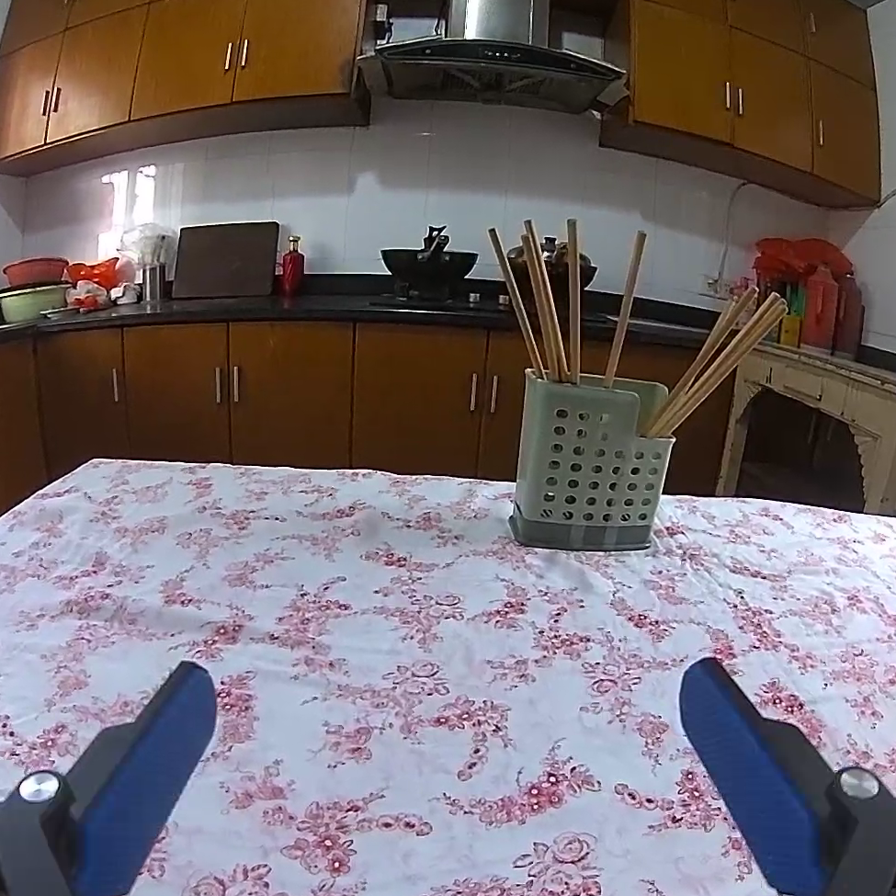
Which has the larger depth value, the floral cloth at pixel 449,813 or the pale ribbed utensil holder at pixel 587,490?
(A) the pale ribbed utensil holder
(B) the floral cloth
A
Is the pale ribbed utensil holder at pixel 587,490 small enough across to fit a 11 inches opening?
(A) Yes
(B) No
A
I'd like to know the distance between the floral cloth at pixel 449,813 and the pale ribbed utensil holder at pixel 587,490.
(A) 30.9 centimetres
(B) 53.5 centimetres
A
